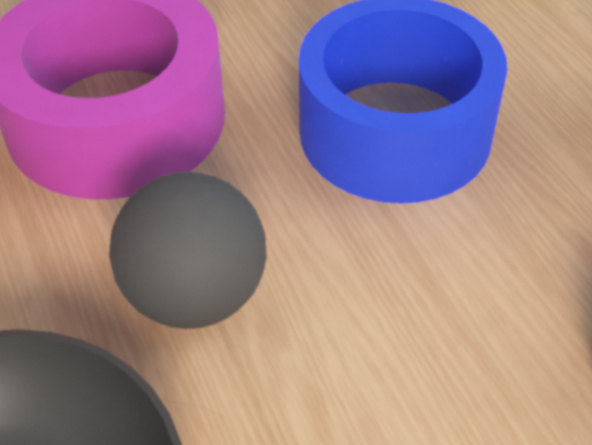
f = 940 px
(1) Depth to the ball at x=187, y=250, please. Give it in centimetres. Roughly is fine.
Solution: 36 centimetres.
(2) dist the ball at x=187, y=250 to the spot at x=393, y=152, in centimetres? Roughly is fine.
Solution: 12 centimetres.
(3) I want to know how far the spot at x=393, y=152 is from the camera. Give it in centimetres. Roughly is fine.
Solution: 43 centimetres.
